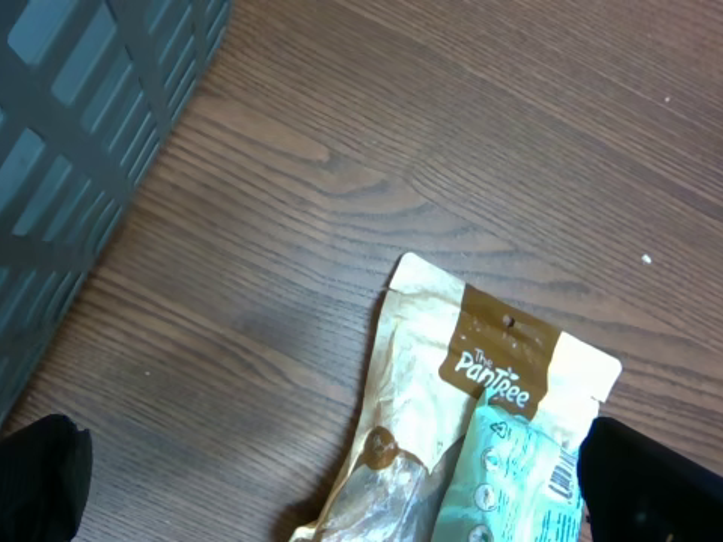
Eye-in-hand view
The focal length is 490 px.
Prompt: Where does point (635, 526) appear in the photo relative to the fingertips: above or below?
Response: Point (635, 526) appears below the fingertips in the photo.

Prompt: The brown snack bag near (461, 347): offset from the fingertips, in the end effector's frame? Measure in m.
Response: Move 0.082 metres right, 0.090 metres down and 0.163 metres forward.

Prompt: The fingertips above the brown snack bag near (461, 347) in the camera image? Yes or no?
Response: No.

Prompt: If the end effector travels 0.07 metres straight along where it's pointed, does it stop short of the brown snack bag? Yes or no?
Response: yes

